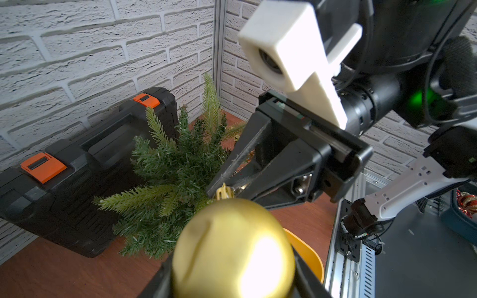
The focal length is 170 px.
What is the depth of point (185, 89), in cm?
75.1
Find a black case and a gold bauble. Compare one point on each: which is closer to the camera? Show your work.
Black case: pixel (52, 208), depth ~ 27.0 cm
Gold bauble: pixel (234, 260), depth ~ 6.5 cm
Depths: 6.5 < 27.0
Closer to the camera: gold bauble
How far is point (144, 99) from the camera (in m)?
0.41
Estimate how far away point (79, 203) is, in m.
0.31
